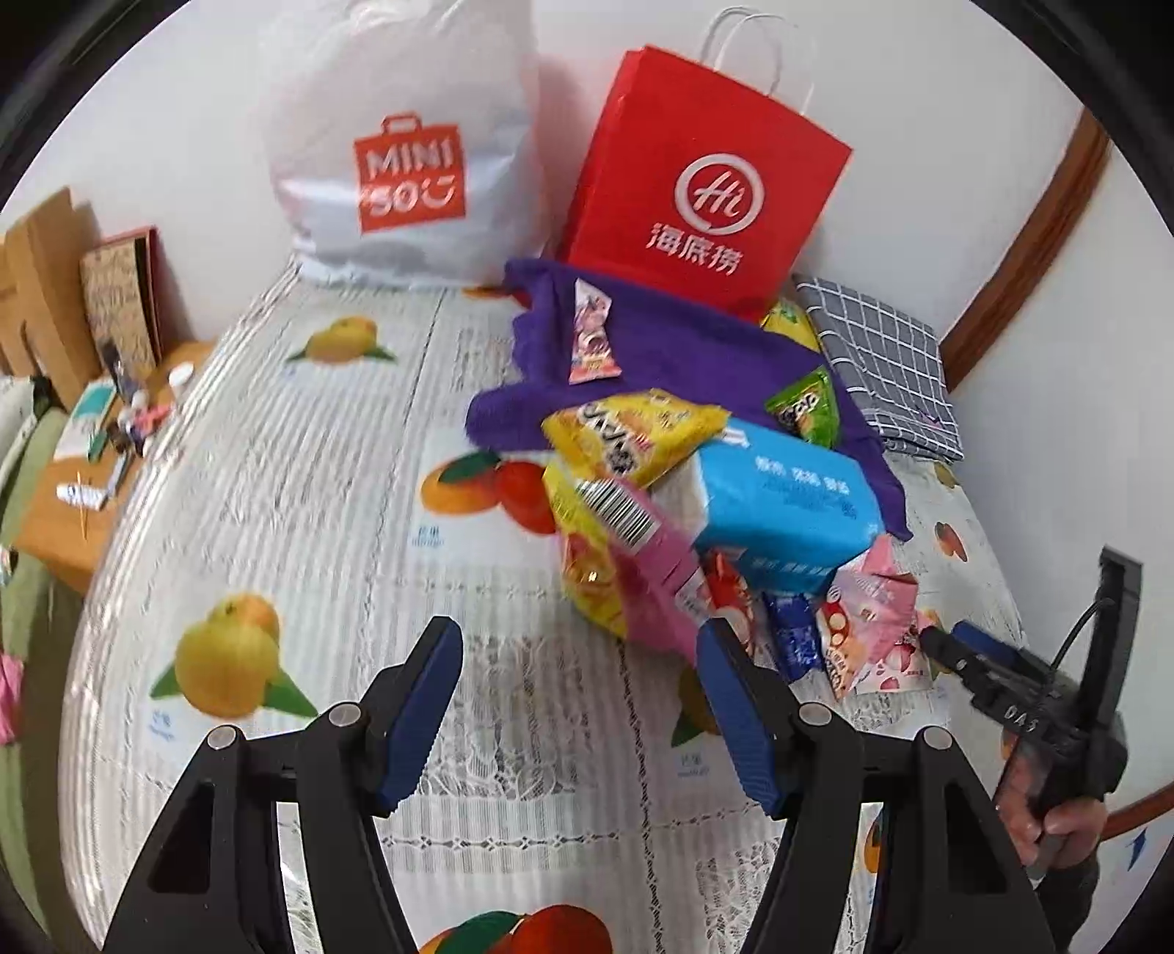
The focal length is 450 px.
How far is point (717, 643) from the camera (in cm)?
9.8
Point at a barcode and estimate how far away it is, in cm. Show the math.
Position in the image: (605, 498)
Edge pixels: (589, 481), (649, 541)
Size in the image = sqrt((649 - 589)**2 + (541 - 481)**2) = 85 px
Real size ~ 3.2 cm
Depth = focal length * real size / size in the image = 450 * 3.2 / 85 = 16.9 cm
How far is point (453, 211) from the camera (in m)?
0.293
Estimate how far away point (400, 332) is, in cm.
31.2
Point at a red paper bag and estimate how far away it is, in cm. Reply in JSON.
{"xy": [706, 183], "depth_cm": 31.4}
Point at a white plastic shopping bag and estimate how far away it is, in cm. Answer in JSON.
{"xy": [405, 170], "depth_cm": 26.0}
